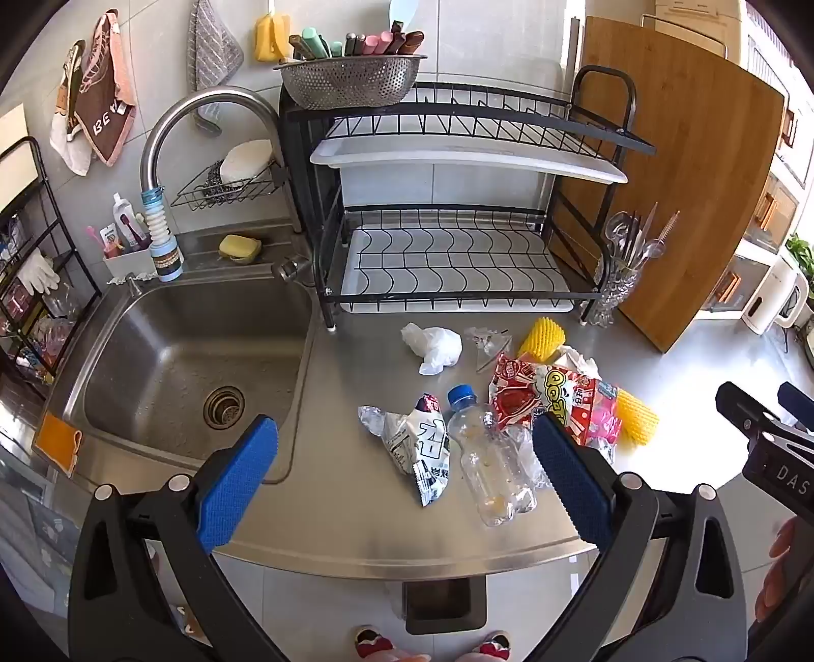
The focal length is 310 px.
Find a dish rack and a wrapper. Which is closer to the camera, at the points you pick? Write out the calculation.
Dish rack: at (380, 258), depth ≈ 50.4 cm
Wrapper: at (416, 442), depth ≈ 30.5 cm
Compare the depths: 30.5 < 50.4
Answer: wrapper
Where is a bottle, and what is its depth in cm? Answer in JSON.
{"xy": [496, 476], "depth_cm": 31.1}
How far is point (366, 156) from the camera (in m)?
0.268
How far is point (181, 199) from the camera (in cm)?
51.2
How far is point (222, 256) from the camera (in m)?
0.593
